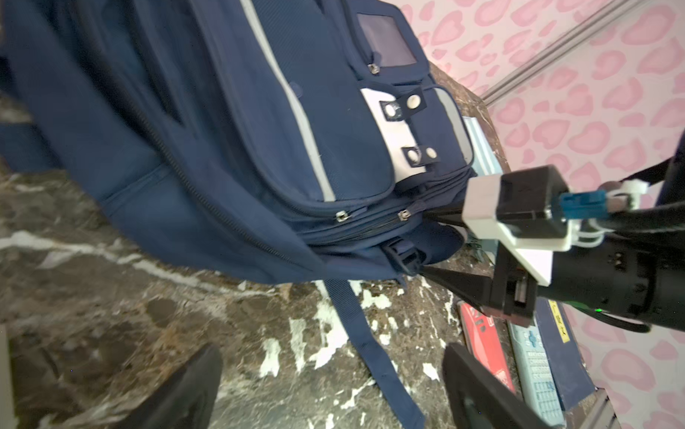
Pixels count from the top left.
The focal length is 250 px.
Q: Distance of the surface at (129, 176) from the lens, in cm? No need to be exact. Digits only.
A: 13
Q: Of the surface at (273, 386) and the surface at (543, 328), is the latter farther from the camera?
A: yes
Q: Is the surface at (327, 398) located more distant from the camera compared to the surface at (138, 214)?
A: yes
